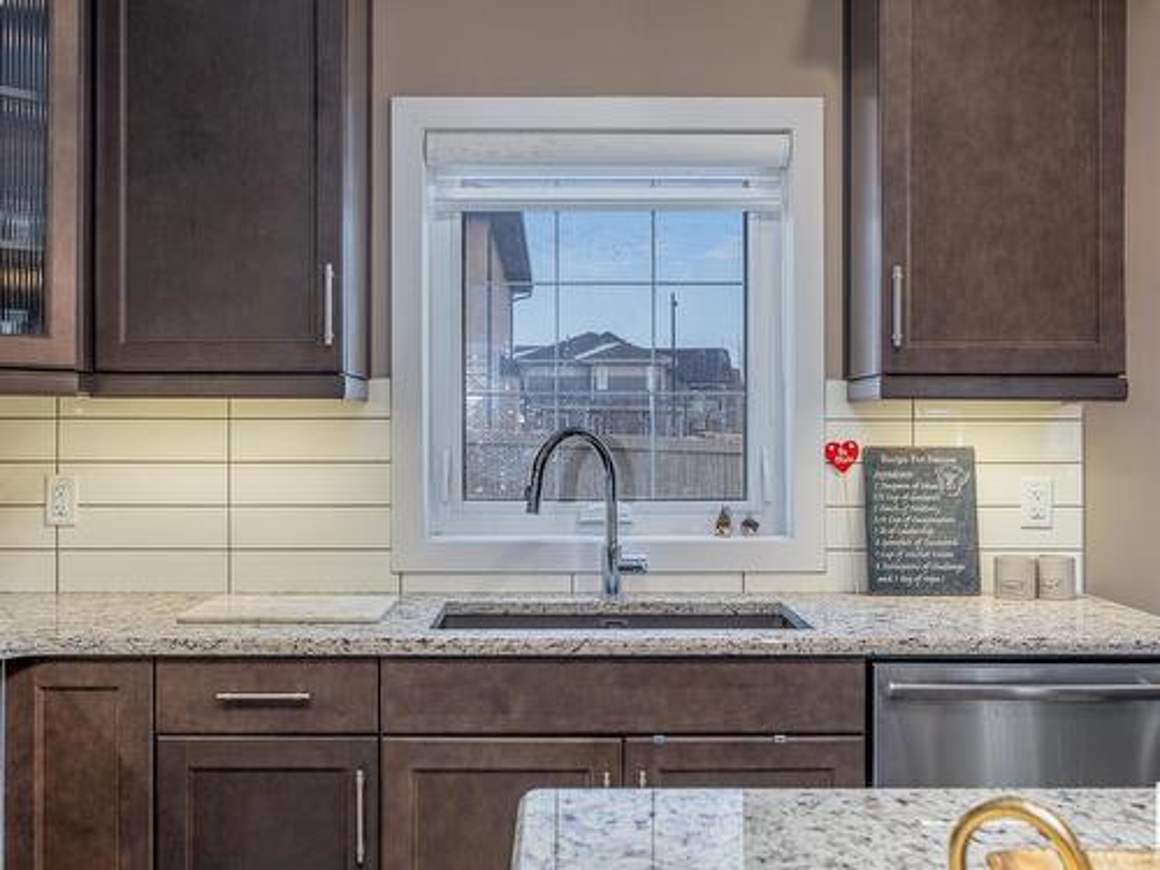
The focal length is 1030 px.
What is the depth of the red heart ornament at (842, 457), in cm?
245.7
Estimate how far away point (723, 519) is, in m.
2.54
